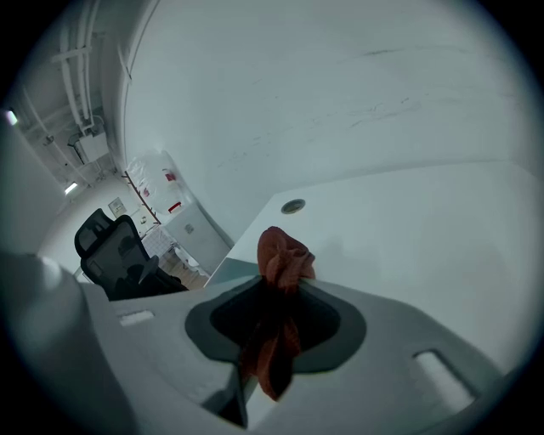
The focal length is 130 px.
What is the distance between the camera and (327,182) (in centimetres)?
39.1

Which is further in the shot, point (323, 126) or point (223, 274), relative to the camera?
point (323, 126)

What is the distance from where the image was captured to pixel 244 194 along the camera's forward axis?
62.5cm

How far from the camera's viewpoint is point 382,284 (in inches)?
4.59

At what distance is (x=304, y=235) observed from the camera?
24.7 centimetres

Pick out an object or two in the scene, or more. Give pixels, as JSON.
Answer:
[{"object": "red-brown cloth", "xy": [283, 252]}]

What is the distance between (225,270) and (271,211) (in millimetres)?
219

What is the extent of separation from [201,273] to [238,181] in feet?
5.149

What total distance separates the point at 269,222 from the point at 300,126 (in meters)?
0.303

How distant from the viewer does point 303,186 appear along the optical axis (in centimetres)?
45.6

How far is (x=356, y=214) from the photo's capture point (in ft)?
0.747

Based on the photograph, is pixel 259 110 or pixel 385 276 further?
pixel 259 110

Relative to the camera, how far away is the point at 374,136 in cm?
26.3

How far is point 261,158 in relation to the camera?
462 millimetres

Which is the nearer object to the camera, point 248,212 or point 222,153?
point 222,153

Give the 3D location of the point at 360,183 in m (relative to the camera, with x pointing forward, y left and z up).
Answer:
(0.305, -0.240, 0.087)

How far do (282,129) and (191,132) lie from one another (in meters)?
0.507

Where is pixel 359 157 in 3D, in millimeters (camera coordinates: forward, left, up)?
(316, -255, 168)
